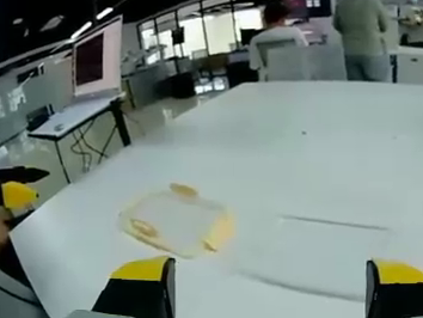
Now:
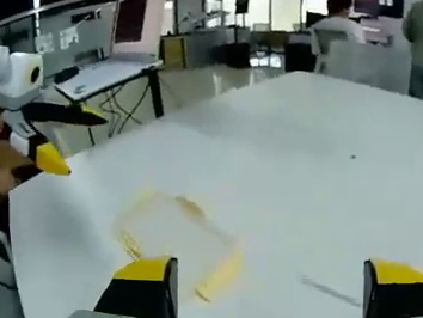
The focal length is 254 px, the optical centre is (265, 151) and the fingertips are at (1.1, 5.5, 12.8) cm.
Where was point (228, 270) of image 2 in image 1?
[225, 226]
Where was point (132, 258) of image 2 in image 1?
[141, 242]
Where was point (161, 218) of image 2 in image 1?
[160, 206]
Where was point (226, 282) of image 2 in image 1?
[223, 235]
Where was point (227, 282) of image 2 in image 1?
[224, 235]
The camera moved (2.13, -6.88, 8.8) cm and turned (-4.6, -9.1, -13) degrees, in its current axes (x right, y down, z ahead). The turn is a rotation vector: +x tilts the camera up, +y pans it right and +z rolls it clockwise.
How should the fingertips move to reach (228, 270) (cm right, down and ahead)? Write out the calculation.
In image 1: (225, 226)
Lens distortion: too large to triangulate
Depth by eye ≈ 26.5 cm
Right of the camera ≈ -4.2 cm
Down from the camera ≈ 13.6 cm
Offset = (right, down, depth) − fingertips = (-4.2, 13.6, 26.5) − (1.1, 5.5, 12.8) = (-5.3, 8.1, 13.7) cm
If I closed now, would that point be between the fingertips? no
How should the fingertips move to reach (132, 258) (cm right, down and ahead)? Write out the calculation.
In image 1: (141, 242)
Lens distortion: too large to triangulate
Depth by eye ≈ 26.7 cm
Right of the camera ≈ -16.9 cm
Down from the camera ≈ 13.6 cm
Offset = (right, down, depth) − fingertips = (-16.9, 13.6, 26.7) − (1.1, 5.5, 12.8) = (-18.0, 8.1, 13.9) cm
If I closed now, would that point be between the fingertips? no
